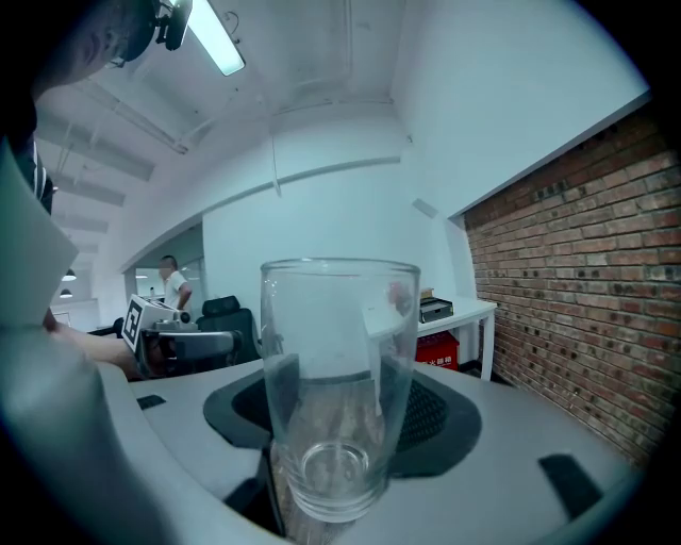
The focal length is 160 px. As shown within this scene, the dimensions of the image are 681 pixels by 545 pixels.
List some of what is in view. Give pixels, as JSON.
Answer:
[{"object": "tube light", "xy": [217, 37]}]

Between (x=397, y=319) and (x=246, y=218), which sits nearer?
(x=397, y=319)

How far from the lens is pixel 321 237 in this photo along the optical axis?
1.362 metres

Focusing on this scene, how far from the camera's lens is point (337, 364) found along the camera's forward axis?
2.48 inches

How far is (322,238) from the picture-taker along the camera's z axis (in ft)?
4.467

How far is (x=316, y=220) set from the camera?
136.7cm

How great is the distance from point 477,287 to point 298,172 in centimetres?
186.7

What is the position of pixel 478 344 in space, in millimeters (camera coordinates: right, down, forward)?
(1253, 638, 1128)

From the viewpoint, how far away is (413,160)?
117.7 cm

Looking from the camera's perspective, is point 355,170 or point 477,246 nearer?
point 477,246

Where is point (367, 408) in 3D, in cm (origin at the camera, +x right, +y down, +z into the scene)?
(1.3, 6.6, 6.5)

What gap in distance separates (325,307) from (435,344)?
3.905ft

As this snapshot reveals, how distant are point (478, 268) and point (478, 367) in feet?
2.986

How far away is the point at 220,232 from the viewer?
56.91 inches

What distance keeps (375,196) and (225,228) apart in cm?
153.7

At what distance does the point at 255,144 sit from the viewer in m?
1.377

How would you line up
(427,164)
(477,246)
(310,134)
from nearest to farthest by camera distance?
(477,246) < (427,164) < (310,134)

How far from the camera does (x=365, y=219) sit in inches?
52.73
